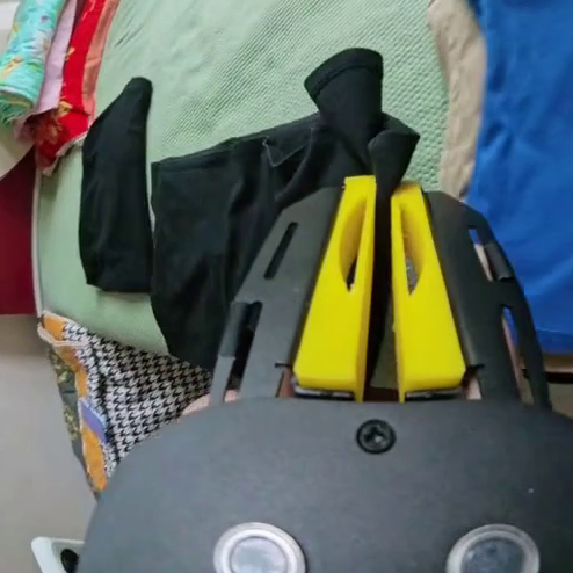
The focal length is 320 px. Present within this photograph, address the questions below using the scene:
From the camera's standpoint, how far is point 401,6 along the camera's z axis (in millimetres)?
261

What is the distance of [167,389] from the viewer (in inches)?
41.81

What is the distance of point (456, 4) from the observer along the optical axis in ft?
0.543

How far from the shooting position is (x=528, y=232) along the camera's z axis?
159 millimetres

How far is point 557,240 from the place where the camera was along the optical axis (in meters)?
0.145

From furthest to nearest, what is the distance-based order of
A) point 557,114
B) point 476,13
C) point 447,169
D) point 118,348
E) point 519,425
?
1. point 118,348
2. point 447,169
3. point 476,13
4. point 557,114
5. point 519,425

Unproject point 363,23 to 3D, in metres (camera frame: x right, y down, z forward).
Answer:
(0.076, -0.313, 0.297)

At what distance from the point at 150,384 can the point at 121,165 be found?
69.5 centimetres

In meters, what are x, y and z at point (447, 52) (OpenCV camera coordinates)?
(0.136, -0.207, 0.212)

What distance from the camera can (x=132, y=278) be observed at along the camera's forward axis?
0.633m

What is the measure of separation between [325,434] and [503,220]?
0.184 metres

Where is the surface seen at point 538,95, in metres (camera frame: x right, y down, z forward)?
(0.149, -0.109, 0.128)

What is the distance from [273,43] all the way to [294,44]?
43mm

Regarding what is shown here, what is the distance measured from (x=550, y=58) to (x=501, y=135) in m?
0.061

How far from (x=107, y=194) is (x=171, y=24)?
0.388 m

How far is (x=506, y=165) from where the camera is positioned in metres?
0.161

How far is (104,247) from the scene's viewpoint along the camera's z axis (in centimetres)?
67.3

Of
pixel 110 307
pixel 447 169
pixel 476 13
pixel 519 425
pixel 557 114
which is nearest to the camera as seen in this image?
pixel 519 425

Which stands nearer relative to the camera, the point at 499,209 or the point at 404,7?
the point at 499,209

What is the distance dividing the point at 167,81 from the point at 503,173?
2.076 ft

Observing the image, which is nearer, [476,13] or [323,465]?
[323,465]

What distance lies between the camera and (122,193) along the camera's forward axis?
60.8cm

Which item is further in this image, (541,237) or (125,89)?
(125,89)
